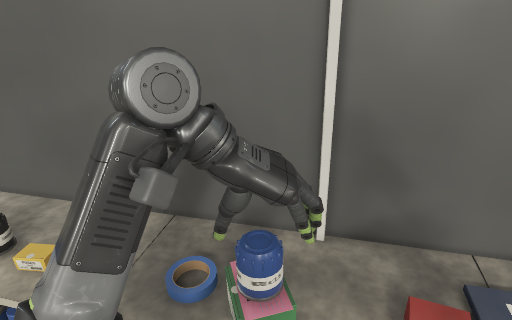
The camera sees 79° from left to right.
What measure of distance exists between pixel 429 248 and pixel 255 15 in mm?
636

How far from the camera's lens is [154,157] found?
26.6cm

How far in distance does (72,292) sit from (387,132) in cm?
58.4

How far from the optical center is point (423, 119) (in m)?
0.599

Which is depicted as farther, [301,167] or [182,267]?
[301,167]

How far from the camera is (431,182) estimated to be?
647mm

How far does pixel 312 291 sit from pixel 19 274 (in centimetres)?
63.4

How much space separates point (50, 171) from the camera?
92.8 cm

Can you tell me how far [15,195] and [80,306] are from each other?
982mm

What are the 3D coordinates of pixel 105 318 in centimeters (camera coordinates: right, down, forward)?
(-12.6, 13.2, 25.9)

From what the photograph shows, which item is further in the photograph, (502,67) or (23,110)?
(23,110)

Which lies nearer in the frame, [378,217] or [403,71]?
[403,71]

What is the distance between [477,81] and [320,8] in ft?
1.011

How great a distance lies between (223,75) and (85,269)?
50.3cm

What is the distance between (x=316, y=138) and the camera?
67.1 cm

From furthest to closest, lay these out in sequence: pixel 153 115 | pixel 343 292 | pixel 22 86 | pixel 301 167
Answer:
1. pixel 22 86
2. pixel 301 167
3. pixel 343 292
4. pixel 153 115

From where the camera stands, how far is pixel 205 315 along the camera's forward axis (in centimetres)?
57.1

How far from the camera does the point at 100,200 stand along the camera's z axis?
0.245m

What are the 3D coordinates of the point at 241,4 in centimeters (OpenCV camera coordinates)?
(-2.8, -30.0, 59.7)

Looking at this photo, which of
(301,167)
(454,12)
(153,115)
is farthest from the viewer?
(301,167)

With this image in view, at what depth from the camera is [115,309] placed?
0.265 meters

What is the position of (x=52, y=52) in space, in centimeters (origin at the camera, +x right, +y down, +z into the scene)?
(-49.4, -26.1, 75.2)

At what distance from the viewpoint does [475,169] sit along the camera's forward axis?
61.3cm
